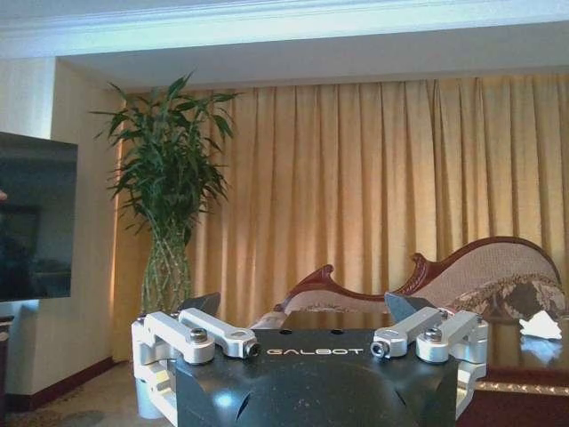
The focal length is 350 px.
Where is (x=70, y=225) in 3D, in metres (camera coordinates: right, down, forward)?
(-1.329, 0.049, 2.151)

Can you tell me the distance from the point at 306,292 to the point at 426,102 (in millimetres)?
1799

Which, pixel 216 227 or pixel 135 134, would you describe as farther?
pixel 216 227

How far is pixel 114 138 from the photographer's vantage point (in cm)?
286.3

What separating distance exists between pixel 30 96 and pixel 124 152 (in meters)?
0.740

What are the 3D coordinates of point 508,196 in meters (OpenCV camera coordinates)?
(1.731, -0.166, 2.690)

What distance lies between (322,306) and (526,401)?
1451 mm

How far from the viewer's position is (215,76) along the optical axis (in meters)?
2.662

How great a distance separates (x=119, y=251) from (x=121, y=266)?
5.11 inches

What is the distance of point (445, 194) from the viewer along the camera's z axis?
2746 mm

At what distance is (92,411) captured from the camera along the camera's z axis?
7.022 feet

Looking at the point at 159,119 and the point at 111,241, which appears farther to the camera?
the point at 111,241

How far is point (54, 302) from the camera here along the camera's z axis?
2340mm

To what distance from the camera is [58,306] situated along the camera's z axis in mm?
2374

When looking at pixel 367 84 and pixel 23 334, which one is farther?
pixel 367 84

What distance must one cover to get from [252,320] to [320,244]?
80.2 cm

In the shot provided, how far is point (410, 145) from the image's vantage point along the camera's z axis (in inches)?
109.94

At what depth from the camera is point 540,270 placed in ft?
6.645

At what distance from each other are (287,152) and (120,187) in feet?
4.389

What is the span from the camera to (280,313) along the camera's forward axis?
7.094 feet

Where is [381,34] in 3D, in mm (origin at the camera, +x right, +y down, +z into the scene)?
(574, -1093, 2074)
